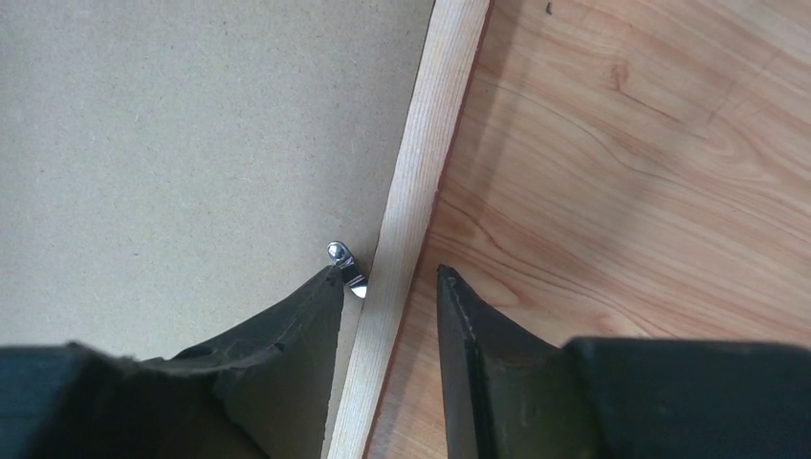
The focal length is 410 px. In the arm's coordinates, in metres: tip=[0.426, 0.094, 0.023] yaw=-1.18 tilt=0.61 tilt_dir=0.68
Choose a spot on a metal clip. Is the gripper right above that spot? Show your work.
Metal clip: at (339, 253)
Where the gripper would land: (386, 274)
Error right in the picture: about -0.019 m
Error up in the picture: about 0.007 m
Picture right, in the arm's axes = (cos(yaw), sin(yaw)) = (cos(-1.18), sin(-1.18)) = (0.381, -0.925)
Picture up, in the arm's axes = (-sin(yaw), cos(yaw)) = (0.925, 0.381)
Move = error right * picture right + error up * picture up = -0.019 * (0.381, -0.925) + 0.007 * (0.925, 0.381) = (-0.001, 0.020) m
Target = tip + move = (0.426, 0.094) + (-0.001, 0.020) = (0.425, 0.114) m
Distance to move = sqrt((-0.001)^2 + 0.020^2) = 0.02002 m
Lined up (within 0.02 m)? 0.02002 >= 0.02, so no
